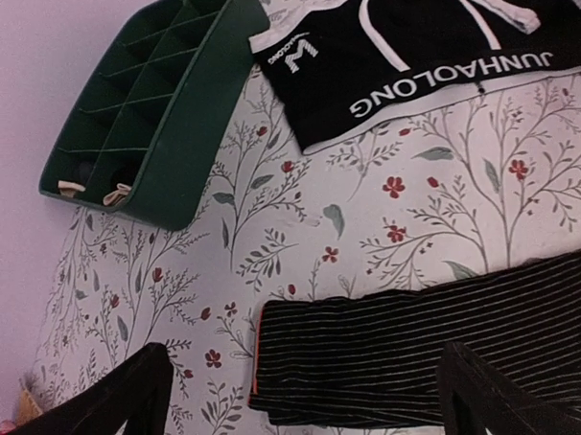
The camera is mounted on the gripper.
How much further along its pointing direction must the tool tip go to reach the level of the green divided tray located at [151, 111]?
about 26.2 cm
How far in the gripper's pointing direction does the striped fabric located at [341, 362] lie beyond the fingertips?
about 6.6 cm
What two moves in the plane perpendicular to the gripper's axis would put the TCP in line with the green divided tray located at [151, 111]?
16.4 cm left; 3.7 cm up
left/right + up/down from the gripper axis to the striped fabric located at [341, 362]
2.4 cm right; 8.9 cm down
